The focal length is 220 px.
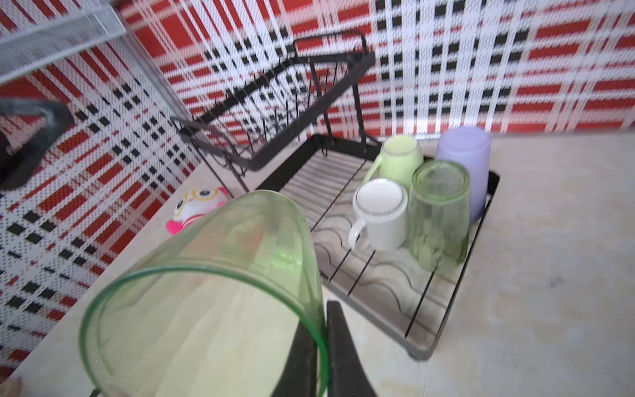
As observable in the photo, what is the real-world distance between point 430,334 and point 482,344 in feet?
0.199

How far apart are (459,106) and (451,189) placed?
401mm

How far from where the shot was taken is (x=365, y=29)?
486 mm

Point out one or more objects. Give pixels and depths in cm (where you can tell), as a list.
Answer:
- tall green glass (438, 213)
- wide clear green glass (213, 275)
- white mug (379, 209): 33.1 cm
- lilac tumbler (463, 158): 29.1 cm
- pale green mug (400, 161): 36.2 cm

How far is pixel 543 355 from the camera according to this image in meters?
0.262

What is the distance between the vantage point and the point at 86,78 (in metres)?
0.577

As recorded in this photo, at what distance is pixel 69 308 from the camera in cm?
51.6

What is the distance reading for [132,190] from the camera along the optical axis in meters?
0.684

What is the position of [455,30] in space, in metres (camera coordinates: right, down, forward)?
(0.270, -0.306, 0.442)

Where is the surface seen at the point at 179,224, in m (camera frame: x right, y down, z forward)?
(-0.312, 0.061, 0.494)

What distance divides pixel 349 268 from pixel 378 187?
5.55 inches

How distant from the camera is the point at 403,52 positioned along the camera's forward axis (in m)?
0.499

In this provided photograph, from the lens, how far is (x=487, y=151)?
0.294 metres

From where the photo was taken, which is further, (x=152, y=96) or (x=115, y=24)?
(x=152, y=96)

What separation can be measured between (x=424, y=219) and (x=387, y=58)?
0.407 m

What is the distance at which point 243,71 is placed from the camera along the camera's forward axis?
641 millimetres

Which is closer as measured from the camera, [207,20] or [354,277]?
[354,277]

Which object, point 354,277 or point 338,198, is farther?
point 338,198
